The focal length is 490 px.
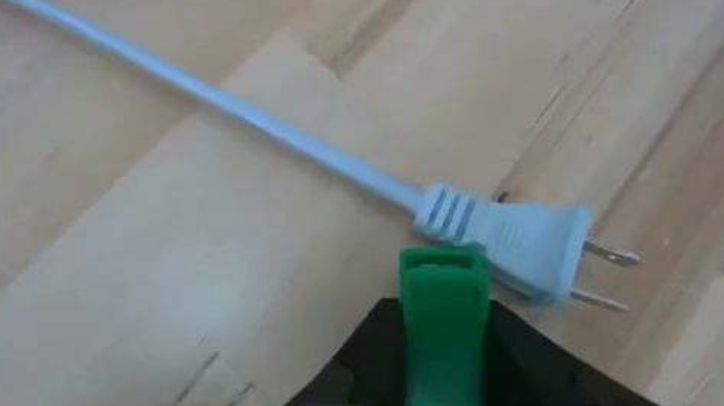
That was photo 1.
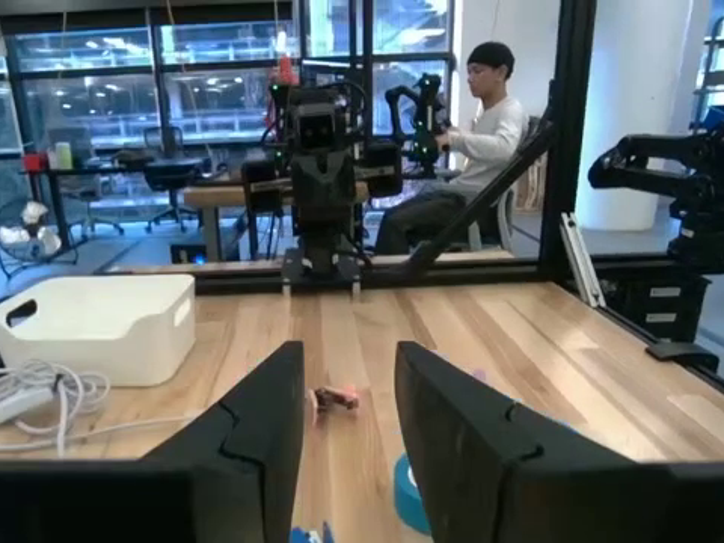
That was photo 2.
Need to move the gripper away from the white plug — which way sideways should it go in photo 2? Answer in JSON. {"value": "right"}
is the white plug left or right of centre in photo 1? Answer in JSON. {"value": "right"}
